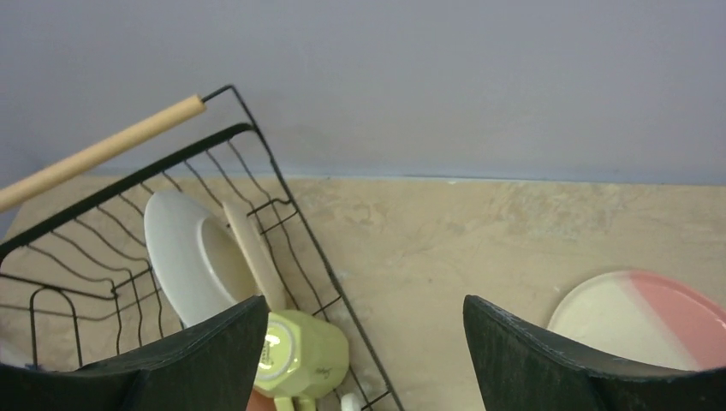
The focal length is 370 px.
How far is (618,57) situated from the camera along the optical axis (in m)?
0.331

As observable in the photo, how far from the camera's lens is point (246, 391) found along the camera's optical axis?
117mm

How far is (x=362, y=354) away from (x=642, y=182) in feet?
1.374

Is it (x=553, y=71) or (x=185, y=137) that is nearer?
(x=553, y=71)

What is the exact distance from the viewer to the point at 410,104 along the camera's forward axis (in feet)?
1.379

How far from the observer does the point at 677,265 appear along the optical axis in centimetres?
42.3

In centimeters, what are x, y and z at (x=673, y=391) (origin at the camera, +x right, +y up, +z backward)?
(3.8, -2.3, -4.6)

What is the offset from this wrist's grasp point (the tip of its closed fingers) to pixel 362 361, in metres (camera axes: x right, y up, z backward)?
(-0.006, -0.139, -0.281)

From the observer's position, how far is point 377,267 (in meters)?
0.475

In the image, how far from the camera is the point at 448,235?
48.0 cm

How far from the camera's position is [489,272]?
45.2 cm

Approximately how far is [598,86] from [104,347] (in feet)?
2.144

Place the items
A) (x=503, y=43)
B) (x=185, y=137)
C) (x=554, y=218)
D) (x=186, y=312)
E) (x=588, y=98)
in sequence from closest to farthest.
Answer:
(x=186, y=312) → (x=503, y=43) → (x=588, y=98) → (x=554, y=218) → (x=185, y=137)

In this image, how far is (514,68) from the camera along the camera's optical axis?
1.171 feet

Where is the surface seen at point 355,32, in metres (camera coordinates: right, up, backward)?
(-0.013, 0.166, -0.344)

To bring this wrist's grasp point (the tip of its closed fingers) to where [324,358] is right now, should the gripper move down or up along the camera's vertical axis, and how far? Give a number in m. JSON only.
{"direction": "down", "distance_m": 0.102}

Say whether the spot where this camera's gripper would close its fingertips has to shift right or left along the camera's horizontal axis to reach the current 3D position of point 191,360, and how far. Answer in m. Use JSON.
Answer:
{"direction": "left", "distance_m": 0.037}

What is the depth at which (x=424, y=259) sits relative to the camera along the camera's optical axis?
0.471 meters

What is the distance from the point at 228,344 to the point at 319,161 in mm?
450

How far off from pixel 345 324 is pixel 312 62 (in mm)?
300

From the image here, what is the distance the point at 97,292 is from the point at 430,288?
18.11 inches

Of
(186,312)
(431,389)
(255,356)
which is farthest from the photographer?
(431,389)

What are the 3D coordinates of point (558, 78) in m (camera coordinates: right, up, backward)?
(0.184, 0.129, -0.360)

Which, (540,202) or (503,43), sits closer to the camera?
(503,43)

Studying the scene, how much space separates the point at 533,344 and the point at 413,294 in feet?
1.225

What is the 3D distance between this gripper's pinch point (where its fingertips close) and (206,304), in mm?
225
